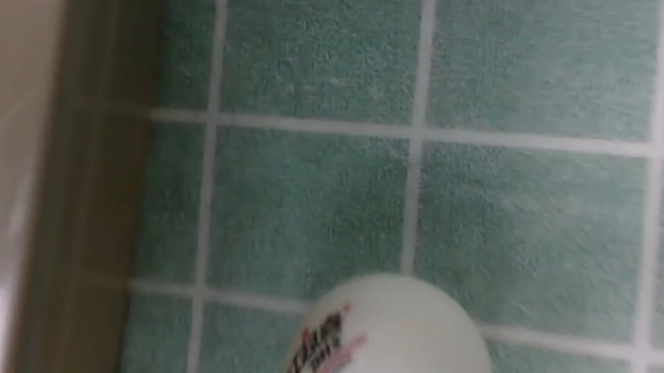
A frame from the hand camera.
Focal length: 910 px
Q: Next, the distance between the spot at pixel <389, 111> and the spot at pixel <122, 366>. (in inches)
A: 3.6
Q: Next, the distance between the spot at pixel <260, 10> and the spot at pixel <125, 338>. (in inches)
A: 3.4
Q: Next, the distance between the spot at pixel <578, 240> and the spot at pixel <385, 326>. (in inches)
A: 2.3
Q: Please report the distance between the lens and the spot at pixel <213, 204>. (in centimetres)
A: 22.1
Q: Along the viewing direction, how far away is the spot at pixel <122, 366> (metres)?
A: 0.225
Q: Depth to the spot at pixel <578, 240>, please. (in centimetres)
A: 20.2
